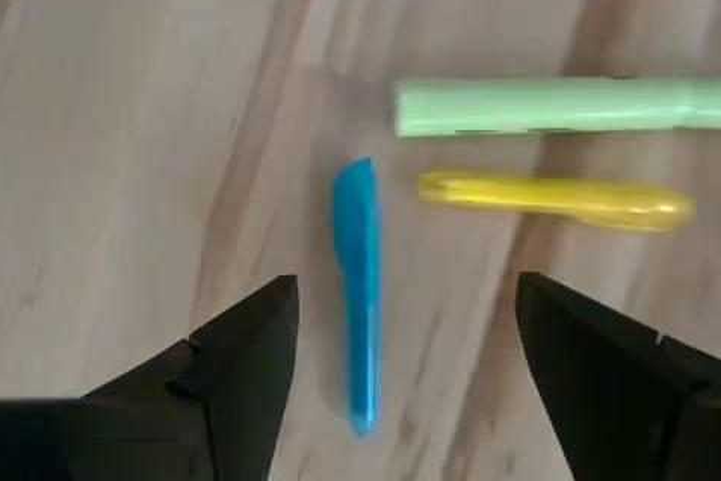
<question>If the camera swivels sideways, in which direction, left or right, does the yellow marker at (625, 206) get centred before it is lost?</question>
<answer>right</answer>
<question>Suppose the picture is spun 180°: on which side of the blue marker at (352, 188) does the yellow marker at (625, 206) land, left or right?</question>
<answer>left</answer>
